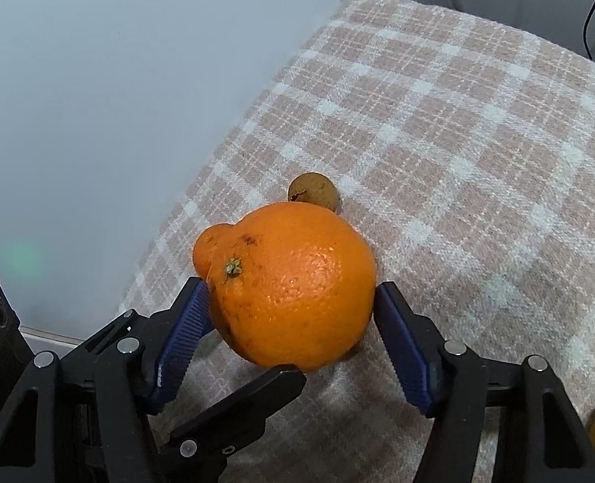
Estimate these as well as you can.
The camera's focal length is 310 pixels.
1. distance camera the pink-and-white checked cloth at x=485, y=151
about 124 mm
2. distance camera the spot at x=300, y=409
about 135 mm
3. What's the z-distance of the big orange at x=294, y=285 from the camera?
about 101 mm
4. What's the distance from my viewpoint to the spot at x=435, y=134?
about 141 mm
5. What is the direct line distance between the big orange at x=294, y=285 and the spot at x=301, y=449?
about 92 mm
